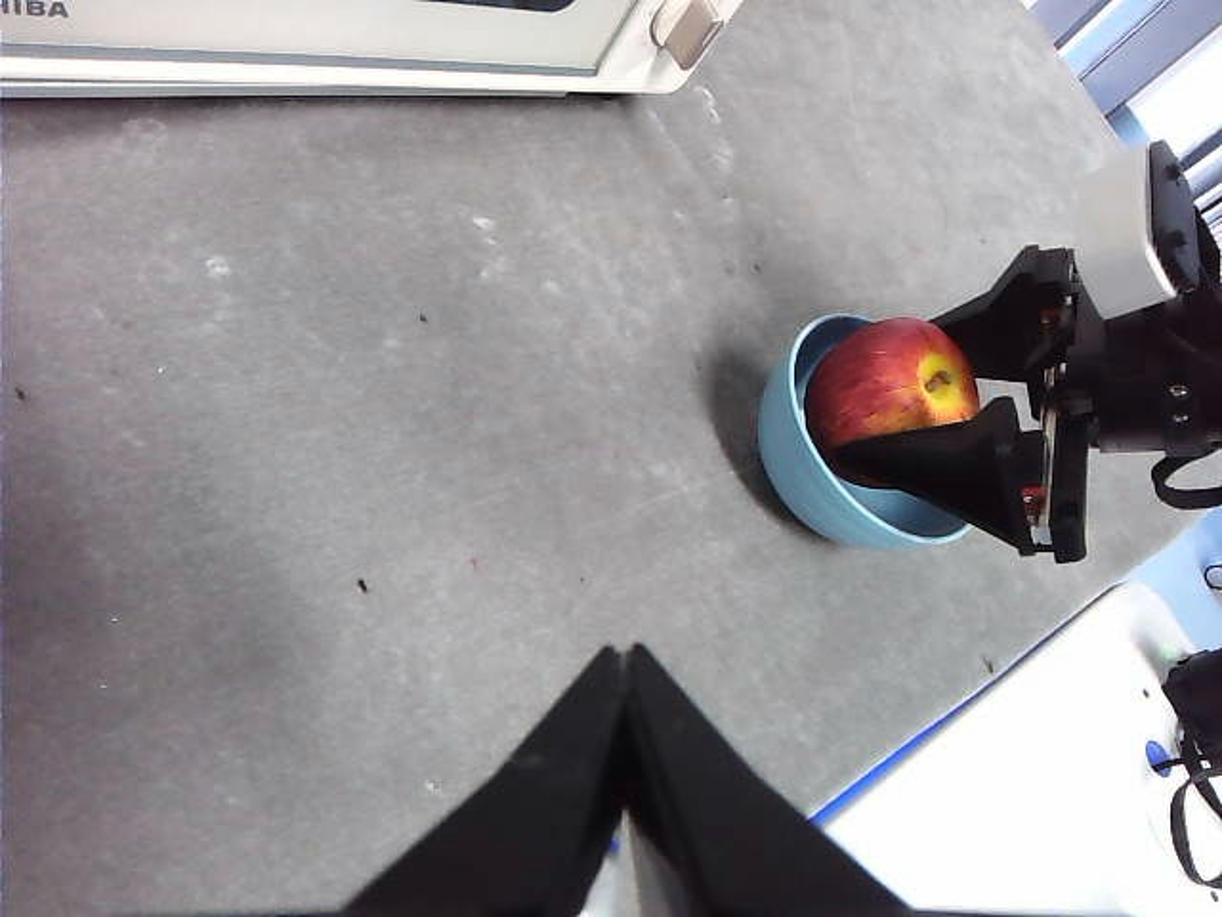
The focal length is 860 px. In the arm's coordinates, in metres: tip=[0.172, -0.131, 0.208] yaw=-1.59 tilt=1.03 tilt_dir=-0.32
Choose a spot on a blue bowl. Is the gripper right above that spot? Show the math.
Blue bowl: pixel (867, 516)
Spot straight below the gripper: (345, 880)
Offset right in the image ≈ 0.180 m
Offset up in the image ≈ 0.142 m
Image right, in the arm's axes = (cos(yaw), sin(yaw)) = (cos(-1.59), sin(-1.59)) = (-0.019, -1.000)
Image up, in the arm's axes = (-sin(yaw), cos(yaw)) = (1.000, -0.019)
Move = offset right × image right + offset up × image up = 0.180 × (-0.019, -1.000) + 0.142 × (1.000, -0.019) = (0.139, -0.183) m
New position = tip + move = (0.172, -0.131) + (0.139, -0.183) = (0.311, -0.314) m
Length of the move = √(0.139² + (-0.183)²) = 0.230 m
Lined up (within 0.02 m)? 0.230 ≥ 0.02, so no
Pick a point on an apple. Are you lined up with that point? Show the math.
Apple: pixel (898, 377)
Spot straight below the gripper: (345, 880)
Offset right in the image ≈ 0.186 m
Offset up in the image ≈ 0.200 m
Image right, in the arm's axes = (cos(yaw), sin(yaw)) = (cos(-1.59), sin(-1.59)) = (-0.019, -1.000)
Image up, in the arm's axes = (-sin(yaw), cos(yaw)) = (1.000, -0.019)
Move = offset right × image right + offset up × image up = 0.186 × (-0.019, -1.000) + 0.200 × (1.000, -0.019) = (0.196, -0.190) m
New position = tip + move = (0.172, -0.131) + (0.196, -0.190) = (0.368, -0.321) m
Length of the move = √(0.196² + (-0.190)²) = 0.273 m
Lined up (within 0.02 m)? 0.273 ≥ 0.02, so no
